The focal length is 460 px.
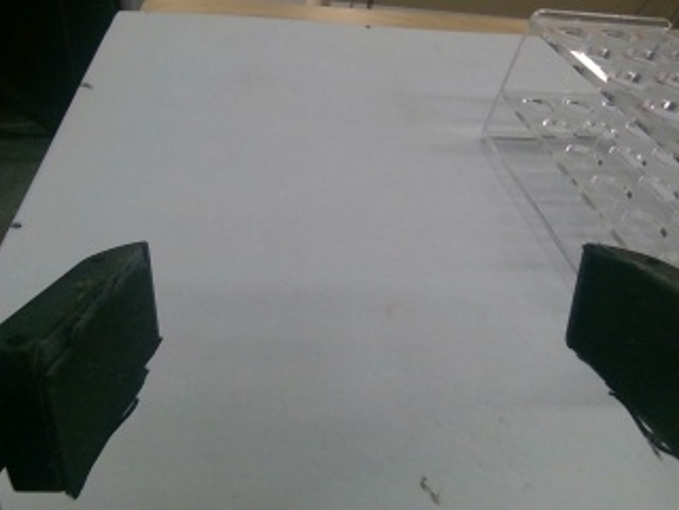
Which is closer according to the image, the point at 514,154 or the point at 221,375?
the point at 221,375

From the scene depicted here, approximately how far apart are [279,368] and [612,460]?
0.376ft

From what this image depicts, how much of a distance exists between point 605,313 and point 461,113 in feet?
0.79

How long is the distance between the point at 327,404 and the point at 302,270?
6.0 cm

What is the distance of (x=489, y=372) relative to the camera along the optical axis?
17.2 cm

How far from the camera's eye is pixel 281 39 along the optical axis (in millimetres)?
351

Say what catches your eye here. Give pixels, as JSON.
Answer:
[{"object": "transparent rack", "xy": [652, 139]}]

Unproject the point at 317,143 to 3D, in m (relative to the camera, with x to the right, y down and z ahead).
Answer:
(-0.013, -0.063, 0.261)

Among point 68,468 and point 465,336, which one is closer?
point 68,468

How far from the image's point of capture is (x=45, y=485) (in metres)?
0.06

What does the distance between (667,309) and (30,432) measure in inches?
3.90

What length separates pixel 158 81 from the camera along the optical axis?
0.937 feet

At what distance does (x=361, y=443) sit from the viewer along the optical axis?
0.15 m

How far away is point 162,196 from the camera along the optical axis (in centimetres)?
21.4

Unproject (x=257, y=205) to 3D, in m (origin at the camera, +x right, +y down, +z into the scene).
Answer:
(-0.039, -0.024, 0.218)

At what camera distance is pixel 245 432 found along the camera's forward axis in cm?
14.4

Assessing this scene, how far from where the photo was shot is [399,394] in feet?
0.53

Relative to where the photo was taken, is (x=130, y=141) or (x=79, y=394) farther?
(x=130, y=141)
